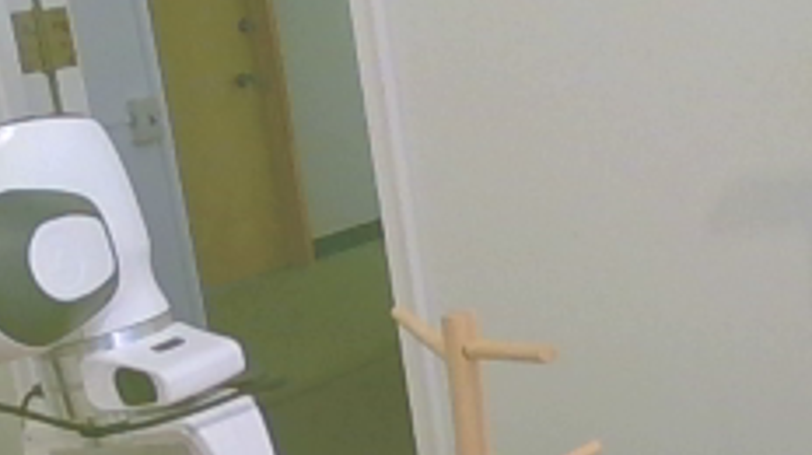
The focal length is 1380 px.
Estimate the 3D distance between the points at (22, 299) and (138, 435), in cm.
14.2
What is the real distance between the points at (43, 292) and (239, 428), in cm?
14.1
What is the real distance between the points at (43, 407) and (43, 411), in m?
0.002
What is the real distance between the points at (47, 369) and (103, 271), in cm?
8.9
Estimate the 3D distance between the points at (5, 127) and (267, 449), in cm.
23.8
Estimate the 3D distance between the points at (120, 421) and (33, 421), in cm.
9.5
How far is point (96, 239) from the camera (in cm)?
76.4
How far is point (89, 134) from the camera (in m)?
0.808
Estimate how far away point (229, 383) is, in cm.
81.2
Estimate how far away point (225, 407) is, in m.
0.799
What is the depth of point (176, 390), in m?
0.779
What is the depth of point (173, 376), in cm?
78.0
